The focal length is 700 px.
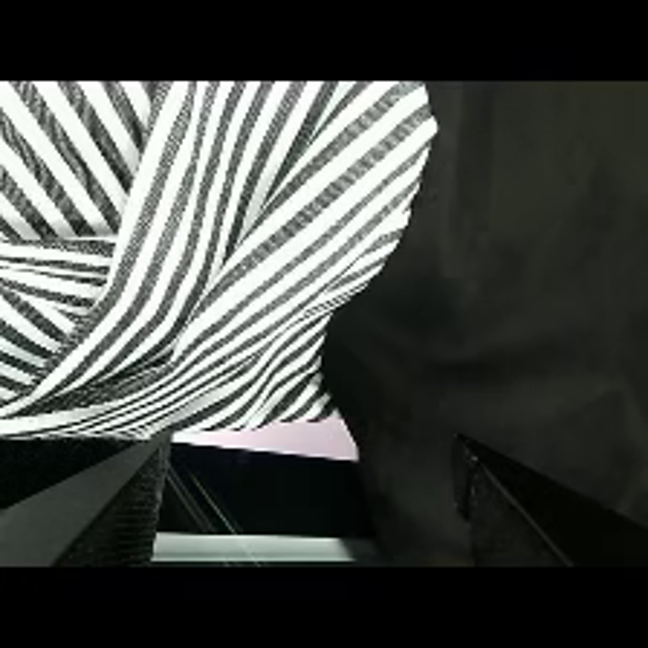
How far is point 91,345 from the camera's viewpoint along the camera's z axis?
0.17 metres

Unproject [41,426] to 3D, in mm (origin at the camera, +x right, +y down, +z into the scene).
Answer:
(-66, 23, 177)

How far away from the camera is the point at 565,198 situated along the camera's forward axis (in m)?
0.25

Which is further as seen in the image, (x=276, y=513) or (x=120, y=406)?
(x=276, y=513)

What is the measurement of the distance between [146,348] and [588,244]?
0.585 feet

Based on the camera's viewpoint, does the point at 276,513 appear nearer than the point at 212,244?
No

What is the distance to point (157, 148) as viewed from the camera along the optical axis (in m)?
0.16

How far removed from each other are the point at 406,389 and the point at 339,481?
0.06 m

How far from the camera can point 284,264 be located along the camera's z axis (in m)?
0.17

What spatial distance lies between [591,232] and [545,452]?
10.8 centimetres

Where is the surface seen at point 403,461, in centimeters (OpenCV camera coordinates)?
(4.0, 5.0, 27.5)

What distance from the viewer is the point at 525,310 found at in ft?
0.90

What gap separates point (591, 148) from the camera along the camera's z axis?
242 mm

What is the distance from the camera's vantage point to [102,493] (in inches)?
3.50

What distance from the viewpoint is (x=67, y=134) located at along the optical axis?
0.527ft

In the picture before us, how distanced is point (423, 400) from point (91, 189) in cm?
15.0

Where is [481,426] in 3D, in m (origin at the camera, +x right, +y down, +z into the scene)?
(0.075, 0.038, 0.290)

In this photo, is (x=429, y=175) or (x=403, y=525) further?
(x=403, y=525)

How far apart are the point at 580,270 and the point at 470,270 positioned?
6.5 cm

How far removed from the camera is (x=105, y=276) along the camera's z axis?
6.98 inches
